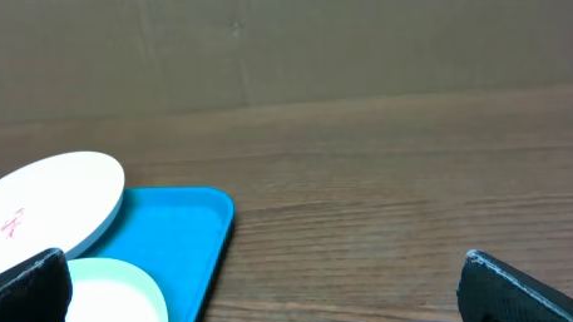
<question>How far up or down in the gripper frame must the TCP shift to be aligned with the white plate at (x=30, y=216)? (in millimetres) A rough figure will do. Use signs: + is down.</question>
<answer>+202</answer>
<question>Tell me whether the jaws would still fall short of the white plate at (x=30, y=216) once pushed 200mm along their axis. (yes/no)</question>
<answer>yes</answer>
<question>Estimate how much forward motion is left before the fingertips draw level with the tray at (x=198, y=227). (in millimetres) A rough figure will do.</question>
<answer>241</answer>
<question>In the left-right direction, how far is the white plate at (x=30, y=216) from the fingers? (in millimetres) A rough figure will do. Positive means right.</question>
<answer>-252</answer>
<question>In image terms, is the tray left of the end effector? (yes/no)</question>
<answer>yes</answer>
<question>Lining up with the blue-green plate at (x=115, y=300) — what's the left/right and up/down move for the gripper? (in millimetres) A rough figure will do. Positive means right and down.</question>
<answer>(-116, +189)</answer>
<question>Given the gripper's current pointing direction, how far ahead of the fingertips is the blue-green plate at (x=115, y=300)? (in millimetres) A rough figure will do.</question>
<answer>159</answer>
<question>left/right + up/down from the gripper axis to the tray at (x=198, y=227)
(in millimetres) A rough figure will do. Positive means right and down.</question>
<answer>(-63, +182)</answer>
